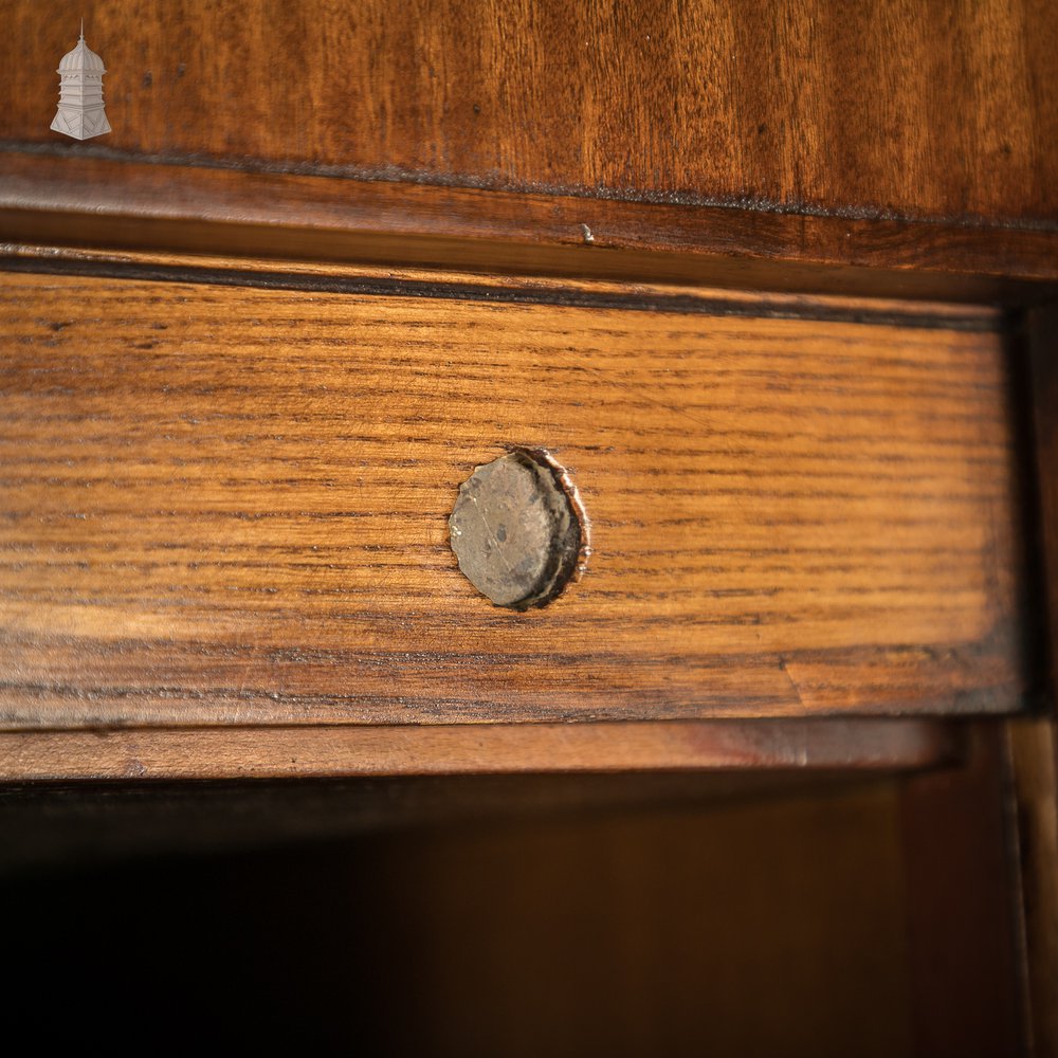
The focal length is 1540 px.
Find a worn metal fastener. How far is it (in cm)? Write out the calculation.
Pixel: (516, 531)
Edges: (508, 453), (523, 607)
Apparent size = √((523 - 508)² + (607 - 453)²) = 155 px
Real size ≈ 1.9 cm
Distance from the camera = focal length × real size / apparent size = 1540 × 1.9 / 155 = 18.9 cm
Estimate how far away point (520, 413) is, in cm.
19.1
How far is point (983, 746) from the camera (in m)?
0.227
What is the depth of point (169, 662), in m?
0.179
